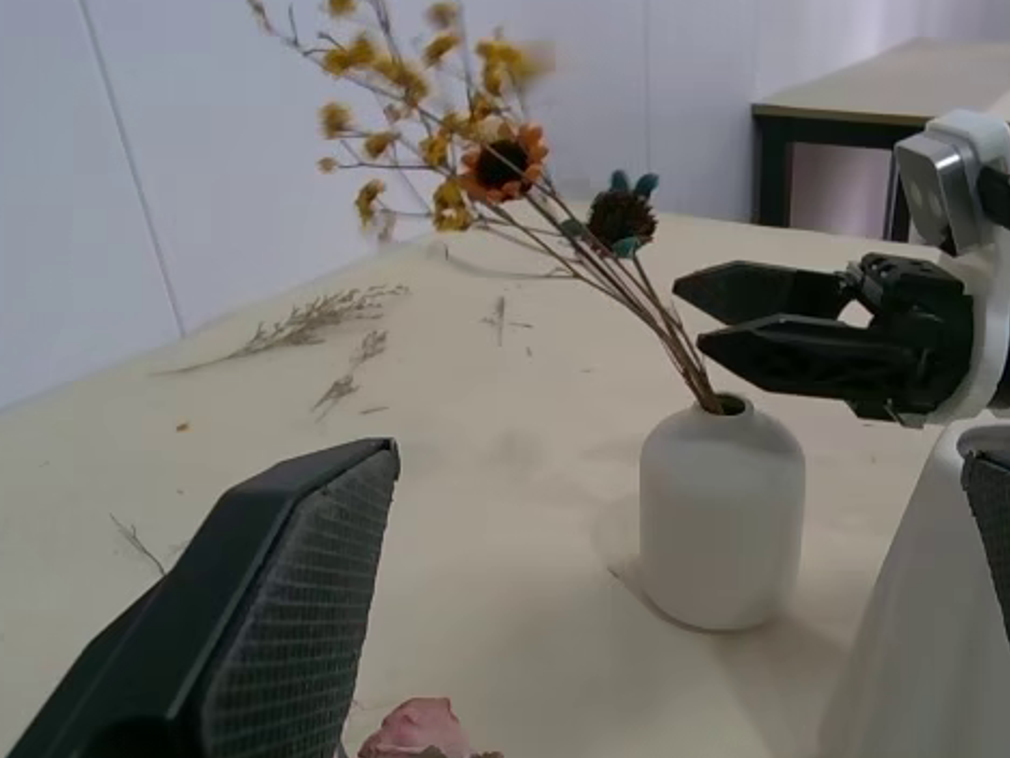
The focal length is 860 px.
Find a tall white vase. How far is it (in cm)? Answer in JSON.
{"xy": [722, 479], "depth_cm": 34.2}
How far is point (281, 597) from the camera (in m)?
0.07
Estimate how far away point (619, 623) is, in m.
0.38
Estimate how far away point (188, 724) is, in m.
0.06
